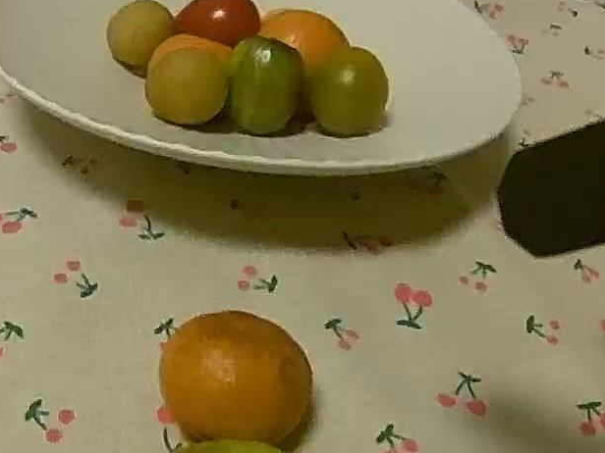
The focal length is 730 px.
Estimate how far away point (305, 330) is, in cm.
21.1
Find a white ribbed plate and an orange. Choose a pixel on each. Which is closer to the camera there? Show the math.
White ribbed plate: pixel (43, 9), depth ≈ 27.1 cm
Orange: pixel (235, 377), depth ≈ 16.4 cm
Depths: 16.4 < 27.1
Closer: orange
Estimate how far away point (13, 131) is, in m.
0.262
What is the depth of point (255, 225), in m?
0.240
